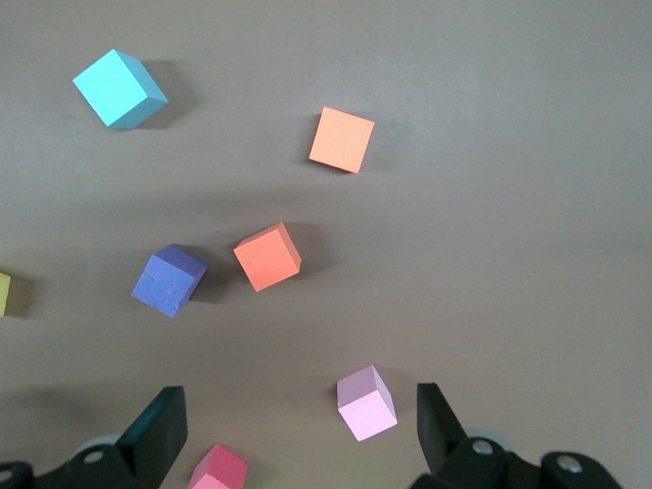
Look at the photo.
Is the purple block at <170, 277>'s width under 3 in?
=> Yes.
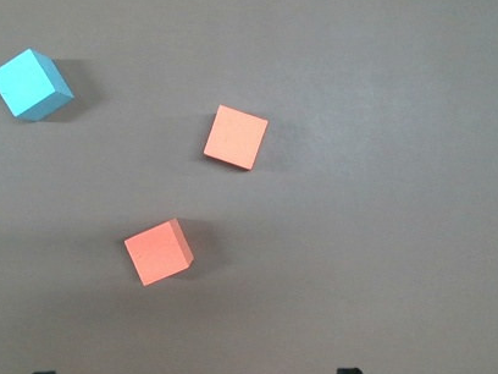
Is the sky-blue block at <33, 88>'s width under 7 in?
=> Yes.
